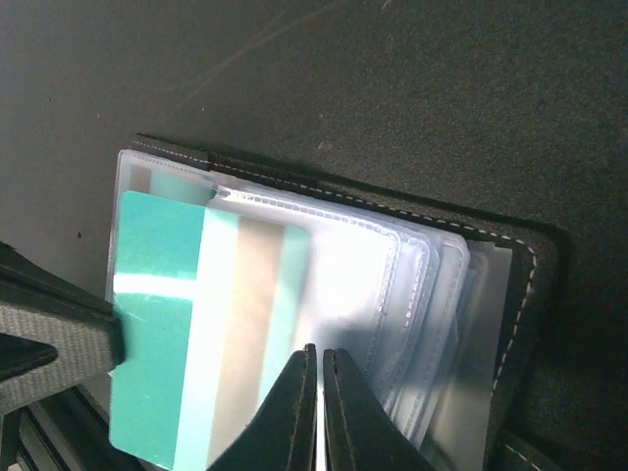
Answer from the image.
**Question:** Under 100 mm from the camera, point column 277, row 436? Yes or no?
**Answer:** yes

**Question:** is point column 100, row 132 closer than 80 mm to the camera
Yes or no?
**Answer:** no

**Question:** Does the camera see point column 93, row 368 from a shorter distance than point column 609, row 423? Yes or no?
**Answer:** no

**Question:** Which one's further back, point column 402, row 226 or point column 237, row 142?
**Answer:** Looks like point column 237, row 142.

**Question:** What distance separates point column 609, row 423 from point column 528, row 268?
**Answer:** Somewhere around 31 mm.

**Question:** Not the pixel distance, the real one: how far is point column 93, row 368 from point column 277, row 436?
**Answer:** approx 81 mm

**Question:** Along the viewing direction, how far away is point column 528, row 268?
**Answer:** That's 76 mm.

